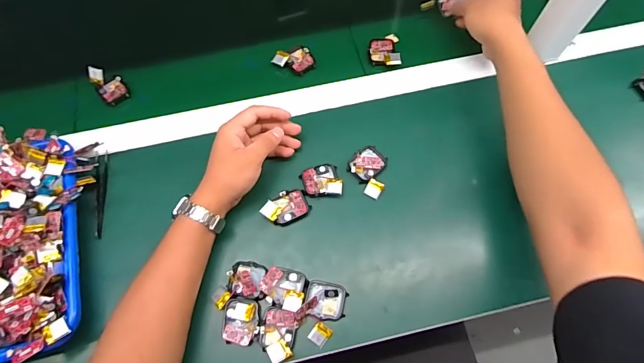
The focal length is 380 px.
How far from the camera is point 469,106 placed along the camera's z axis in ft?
1.672

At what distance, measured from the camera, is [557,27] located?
482 mm

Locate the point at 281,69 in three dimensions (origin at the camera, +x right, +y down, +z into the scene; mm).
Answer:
(-58, -160, 546)

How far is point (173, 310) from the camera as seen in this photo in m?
0.379

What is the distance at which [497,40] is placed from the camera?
1.470 feet

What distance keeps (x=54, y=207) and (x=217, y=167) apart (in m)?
0.194

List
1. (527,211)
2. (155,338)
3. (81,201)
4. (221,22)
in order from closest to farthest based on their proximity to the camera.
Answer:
(155,338) → (527,211) → (81,201) → (221,22)

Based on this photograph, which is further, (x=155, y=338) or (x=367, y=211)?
(x=367, y=211)

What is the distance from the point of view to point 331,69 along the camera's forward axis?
1.787 ft

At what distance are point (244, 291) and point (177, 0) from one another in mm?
1000

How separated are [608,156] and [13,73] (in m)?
1.469

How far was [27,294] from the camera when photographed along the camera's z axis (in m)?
0.381

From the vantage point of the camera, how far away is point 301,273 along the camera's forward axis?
43.2cm

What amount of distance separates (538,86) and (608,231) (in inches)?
6.62

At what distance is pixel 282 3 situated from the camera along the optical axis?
1.182 m

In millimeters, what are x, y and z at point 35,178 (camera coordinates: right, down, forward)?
(-331, -3, 440)

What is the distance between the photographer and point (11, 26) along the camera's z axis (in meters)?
1.064

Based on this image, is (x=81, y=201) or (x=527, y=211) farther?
(x=81, y=201)

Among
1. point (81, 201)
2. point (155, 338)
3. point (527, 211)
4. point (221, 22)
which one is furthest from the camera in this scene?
point (221, 22)

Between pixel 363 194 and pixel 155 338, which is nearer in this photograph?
pixel 155 338

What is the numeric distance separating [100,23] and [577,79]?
1.124 meters

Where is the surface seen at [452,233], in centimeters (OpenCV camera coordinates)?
(15.8, 6.3, 46.1)

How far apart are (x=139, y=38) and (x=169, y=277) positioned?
3.147 ft
